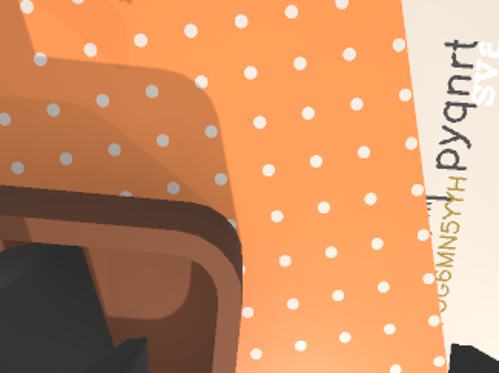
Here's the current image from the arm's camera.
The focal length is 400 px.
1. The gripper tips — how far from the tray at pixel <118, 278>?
95 millimeters
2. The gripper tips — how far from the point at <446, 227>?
104 millimeters
